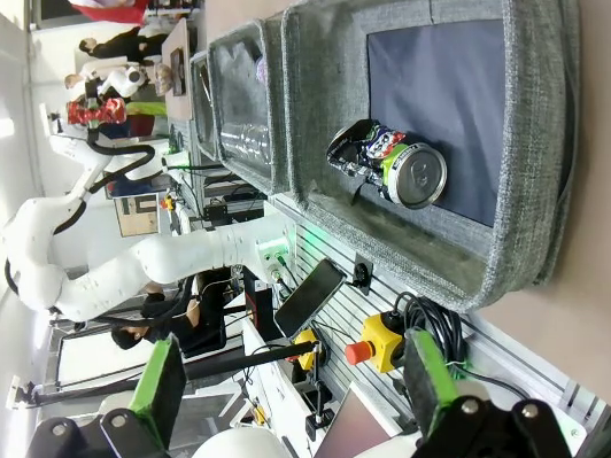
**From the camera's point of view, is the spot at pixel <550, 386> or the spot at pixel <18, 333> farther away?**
the spot at pixel <18, 333>

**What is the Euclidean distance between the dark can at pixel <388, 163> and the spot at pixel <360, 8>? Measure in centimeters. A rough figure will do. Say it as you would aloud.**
eighteen centimetres

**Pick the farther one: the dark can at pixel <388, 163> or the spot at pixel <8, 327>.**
the spot at pixel <8, 327>

